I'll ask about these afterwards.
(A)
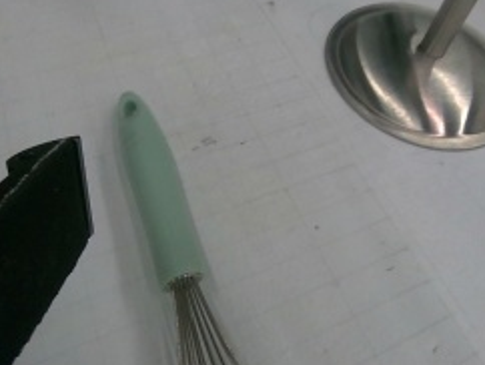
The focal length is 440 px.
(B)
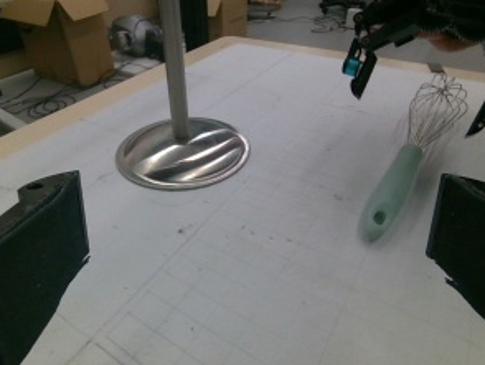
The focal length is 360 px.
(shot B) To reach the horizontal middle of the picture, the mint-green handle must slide left.
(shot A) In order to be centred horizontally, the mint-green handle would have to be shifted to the right.
